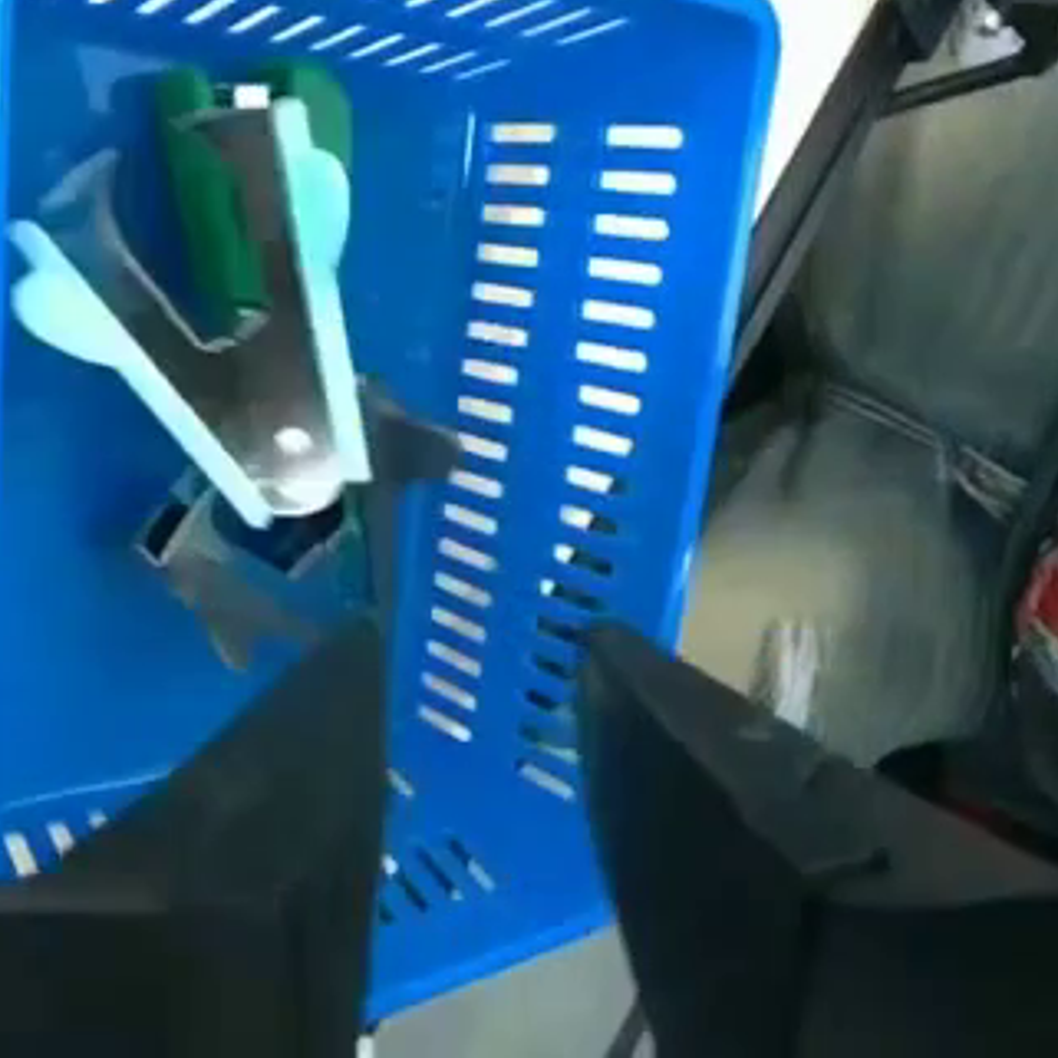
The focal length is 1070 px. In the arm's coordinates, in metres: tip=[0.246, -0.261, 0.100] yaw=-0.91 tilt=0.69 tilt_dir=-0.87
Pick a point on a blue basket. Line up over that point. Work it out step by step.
Blue basket: at (552, 64)
Where the gripper would land: (107, 463)
Offset right in the image ≈ 0.064 m
Offset up in the image ≈ 0.061 m
Image right, in the arm's axes = (cos(yaw), sin(yaw)) = (cos(-0.91), sin(-0.91)) = (0.614, -0.790)
Image up, in the arm's axes = (-sin(yaw), cos(yaw)) = (0.790, 0.614)
Move = offset right × image right + offset up × image up = 0.064 × (0.614, -0.790) + 0.061 × (0.790, 0.614) = (0.087, -0.013) m
New position = tip + move = (0.246, -0.261) + (0.087, -0.013) = (0.333, -0.274) m
Length of the move = √(0.087² + (-0.013)²) = 0.088 m
Lined up to begin with (within 0.02 m)? 0.088 ≥ 0.02, so no
